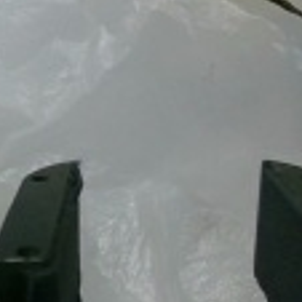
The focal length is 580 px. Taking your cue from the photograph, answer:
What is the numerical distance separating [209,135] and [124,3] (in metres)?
0.064

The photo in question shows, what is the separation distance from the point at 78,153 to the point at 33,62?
0.140 feet

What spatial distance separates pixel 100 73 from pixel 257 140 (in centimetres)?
6.1

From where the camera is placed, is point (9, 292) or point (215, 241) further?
point (215, 241)

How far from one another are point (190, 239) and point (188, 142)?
1.31 inches

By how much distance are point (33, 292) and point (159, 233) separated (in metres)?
0.110

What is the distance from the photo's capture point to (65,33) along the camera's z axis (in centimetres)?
21.8

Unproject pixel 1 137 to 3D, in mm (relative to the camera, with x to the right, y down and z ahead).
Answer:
(-52, -5, 200)

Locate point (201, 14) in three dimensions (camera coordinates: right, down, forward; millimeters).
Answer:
(18, -50, 216)

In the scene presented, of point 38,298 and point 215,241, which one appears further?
point 215,241

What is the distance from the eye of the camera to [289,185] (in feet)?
0.316

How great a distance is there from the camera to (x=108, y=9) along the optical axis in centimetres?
22.1

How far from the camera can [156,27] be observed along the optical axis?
21.5cm

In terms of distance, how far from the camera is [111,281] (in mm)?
176

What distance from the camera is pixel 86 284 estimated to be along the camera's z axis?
176 mm

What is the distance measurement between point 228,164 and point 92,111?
0.051 meters

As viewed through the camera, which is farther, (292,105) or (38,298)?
(292,105)

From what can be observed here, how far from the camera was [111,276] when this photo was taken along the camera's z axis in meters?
0.177

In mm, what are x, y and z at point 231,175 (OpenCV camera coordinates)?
(26, 8, 190)

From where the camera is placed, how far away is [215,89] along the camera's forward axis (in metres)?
0.203

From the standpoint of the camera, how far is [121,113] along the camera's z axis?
7.94 inches
